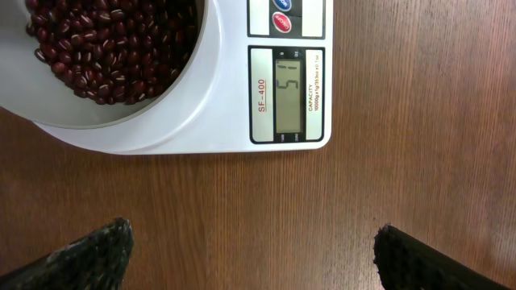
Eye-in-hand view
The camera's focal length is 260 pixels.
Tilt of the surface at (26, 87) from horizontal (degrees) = 70
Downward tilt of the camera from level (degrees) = 83
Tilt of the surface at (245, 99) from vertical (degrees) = 84
